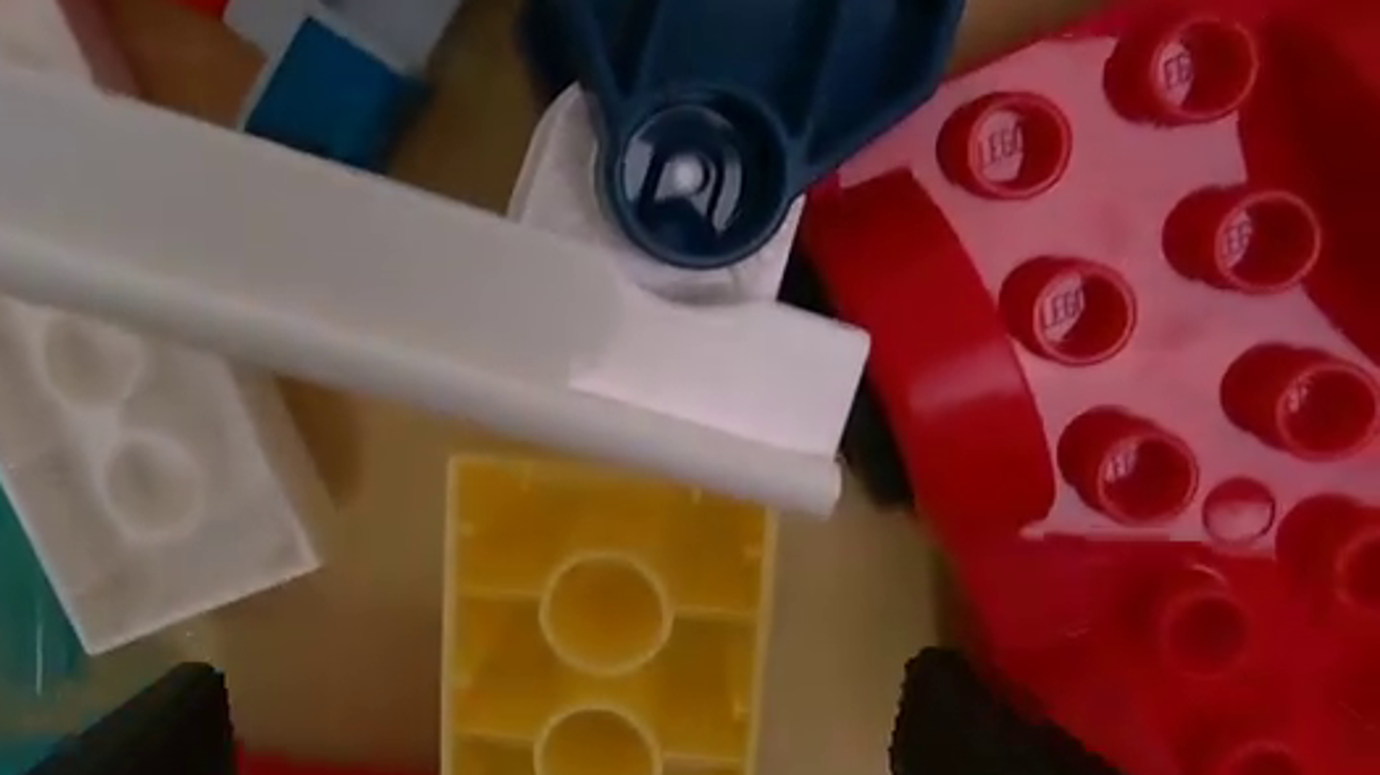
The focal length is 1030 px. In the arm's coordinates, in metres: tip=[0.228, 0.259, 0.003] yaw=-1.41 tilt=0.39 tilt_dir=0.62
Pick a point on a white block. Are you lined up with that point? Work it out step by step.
White block: at (93, 411)
Going straight down, the gripper lands at: (582, 672)
Offset right in the picture: about -0.056 m
Offset up in the picture: about 0.024 m
Picture right, in the arm's axes = (cos(yaw), sin(yaw)) = (cos(-1.41), sin(-1.41)) = (0.160, -0.987)
Picture up, in the arm's axes = (-sin(yaw), cos(yaw)) = (0.987, 0.160)
Move = offset right * picture right + offset up * picture up = -0.056 * (0.160, -0.987) + 0.024 * (0.987, 0.160) = (0.015, 0.059) m
Target = tip + move = (0.228, 0.259) + (0.015, 0.059) = (0.243, 0.318) m
Distance to move = sqrt(0.015^2 + 0.059^2) = 0.061 m
Lined up (within 0.02 m)? 0.061 >= 0.02, so no
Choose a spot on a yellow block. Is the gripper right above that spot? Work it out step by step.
Yellow block: at (603, 686)
Going straight down, the gripper lands at: (582, 672)
Offset right in the picture: about 0.002 m
Offset up in the picture: about -0.002 m
Picture right, in the arm's axes = (cos(yaw), sin(yaw)) = (cos(-1.41), sin(-1.41)) = (0.160, -0.987)
Picture up, in the arm's axes = (-sin(yaw), cos(yaw)) = (0.987, 0.160)
Move = offset right * picture right + offset up * picture up = 0.002 * (0.160, -0.987) + (-0.002) * (0.987, 0.160) = (-0.002, -0.002) m
Target = tip + move = (0.228, 0.259) + (-0.002, -0.002) = (0.226, 0.257) m
Distance to move = sqrt((-0.002)^2 + (-0.002)^2) = 0.003 m
Lined up (within 0.02 m)? 0.003 < 0.02, so yes
